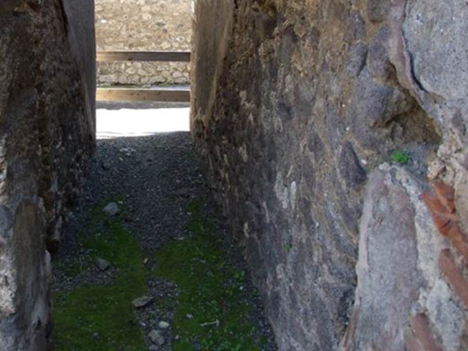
Please tell me whether the spot at <233, 275> or the red brick fragment seen at <439, 214> is farther from the camera. -> spot at <233, 275>
distance camera the spot at <426, 40>
(Unit: m) Number only. -> 2.3
Tell me the distance from the viewpoint to the spot at <379, 225>. (Unit: m) Number only. -> 2.5
